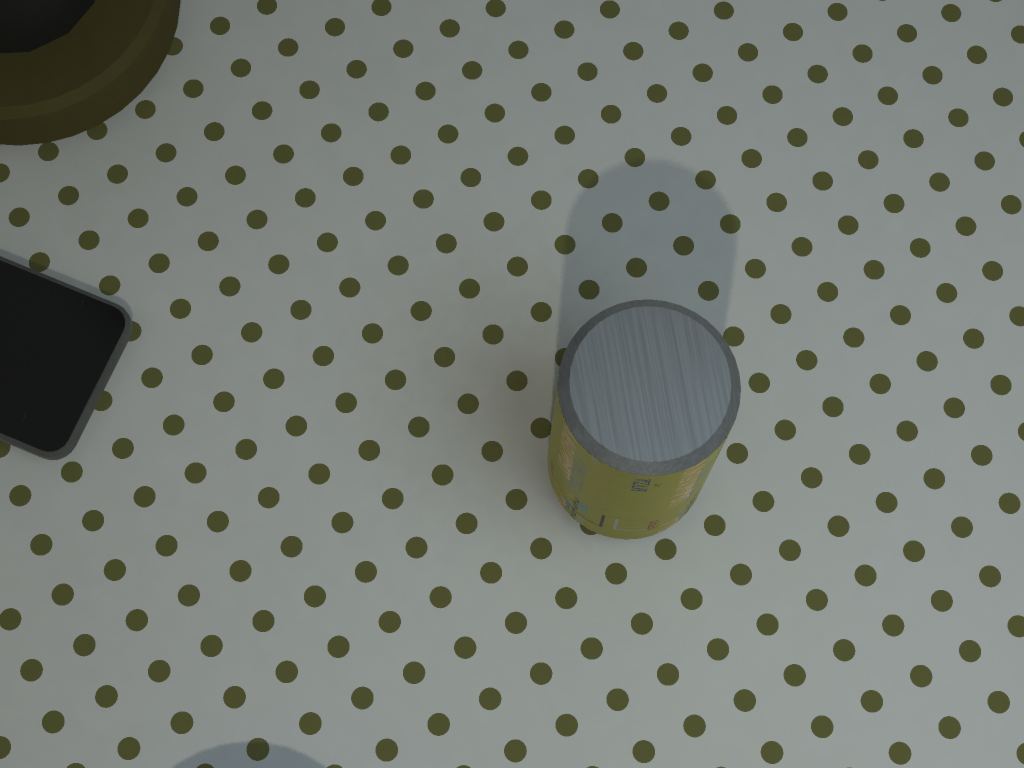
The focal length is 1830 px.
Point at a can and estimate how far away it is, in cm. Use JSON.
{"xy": [640, 417], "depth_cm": 65.2}
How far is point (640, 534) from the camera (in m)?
0.75
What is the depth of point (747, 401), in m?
0.78
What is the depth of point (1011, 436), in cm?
77.8
